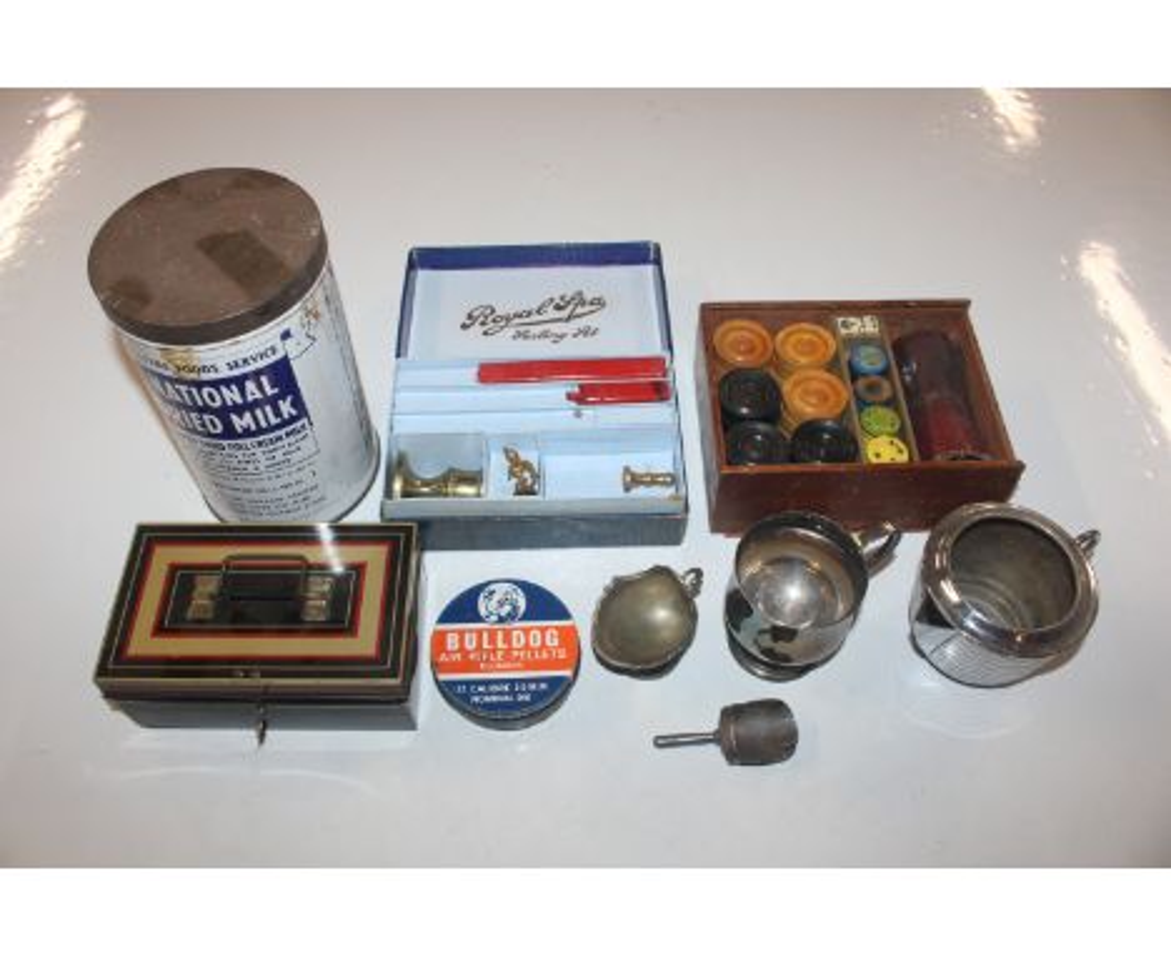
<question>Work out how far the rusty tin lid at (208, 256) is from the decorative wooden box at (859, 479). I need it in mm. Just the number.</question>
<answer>372</answer>
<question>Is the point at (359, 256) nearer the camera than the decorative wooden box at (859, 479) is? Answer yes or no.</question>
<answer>no</answer>
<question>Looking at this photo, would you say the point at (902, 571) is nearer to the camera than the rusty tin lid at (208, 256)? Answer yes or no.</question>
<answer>no</answer>
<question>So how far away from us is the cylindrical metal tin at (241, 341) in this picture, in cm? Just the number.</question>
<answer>66</answer>
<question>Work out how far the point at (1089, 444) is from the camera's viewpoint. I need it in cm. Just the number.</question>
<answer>87</answer>
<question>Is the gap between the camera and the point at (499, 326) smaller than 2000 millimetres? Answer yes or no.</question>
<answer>yes</answer>
